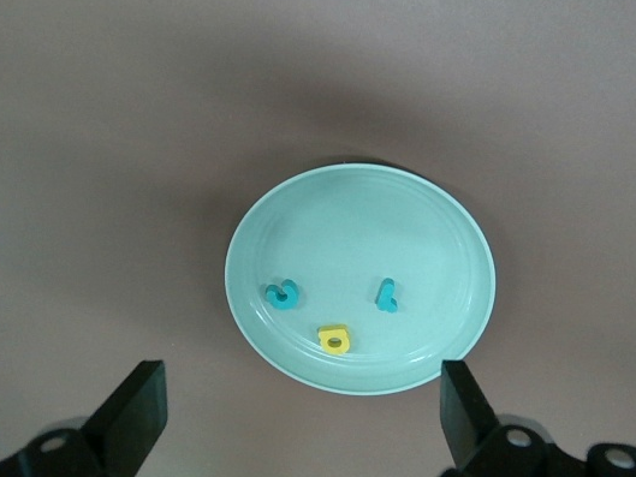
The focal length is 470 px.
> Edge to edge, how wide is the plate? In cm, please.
About 19.6 cm
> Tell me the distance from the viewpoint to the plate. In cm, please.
About 35.2 cm
